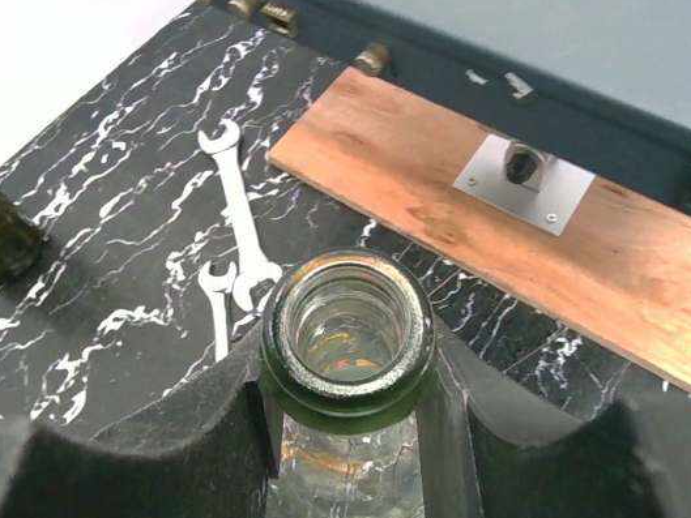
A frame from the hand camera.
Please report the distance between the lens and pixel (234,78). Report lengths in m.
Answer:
Around 0.619 m
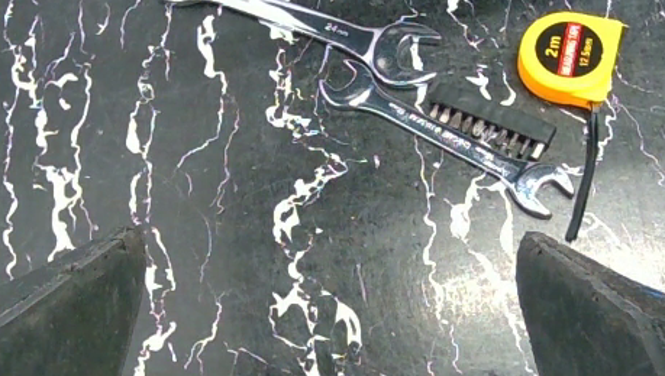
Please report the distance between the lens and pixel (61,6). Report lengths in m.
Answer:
Around 0.480 m
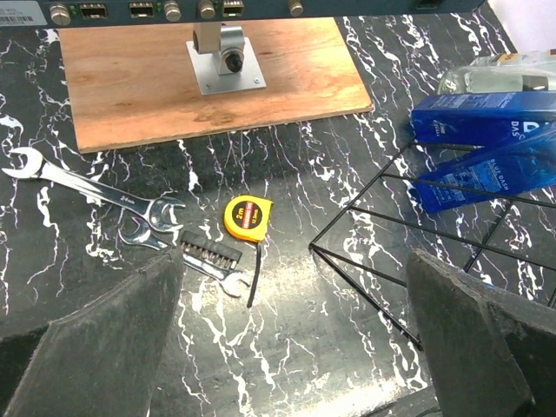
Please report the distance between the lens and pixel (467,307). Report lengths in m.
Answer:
Around 0.094 m
